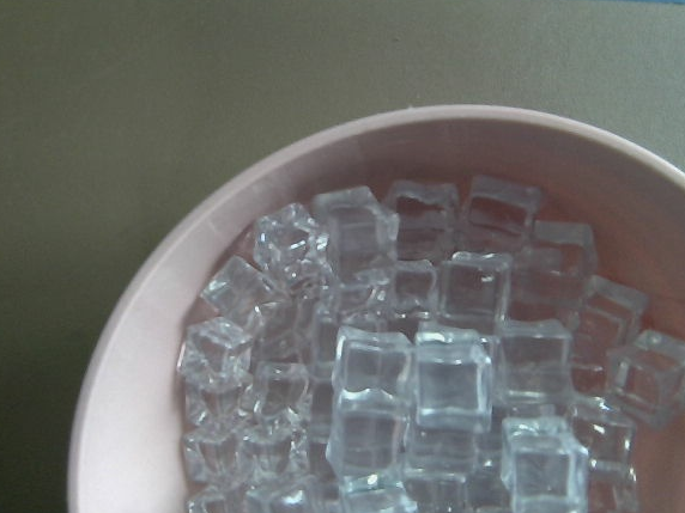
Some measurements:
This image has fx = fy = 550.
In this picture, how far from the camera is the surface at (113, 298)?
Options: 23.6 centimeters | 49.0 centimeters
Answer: 23.6 centimeters
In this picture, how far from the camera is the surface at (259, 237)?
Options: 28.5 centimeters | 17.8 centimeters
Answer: 17.8 centimeters
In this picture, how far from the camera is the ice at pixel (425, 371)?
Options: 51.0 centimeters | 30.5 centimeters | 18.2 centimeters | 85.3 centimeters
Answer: 18.2 centimeters
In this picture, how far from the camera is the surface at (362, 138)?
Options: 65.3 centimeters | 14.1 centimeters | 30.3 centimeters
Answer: 14.1 centimeters
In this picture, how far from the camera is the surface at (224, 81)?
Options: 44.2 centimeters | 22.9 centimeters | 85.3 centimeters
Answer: 22.9 centimeters
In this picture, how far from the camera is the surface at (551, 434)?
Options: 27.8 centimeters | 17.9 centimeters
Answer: 17.9 centimeters
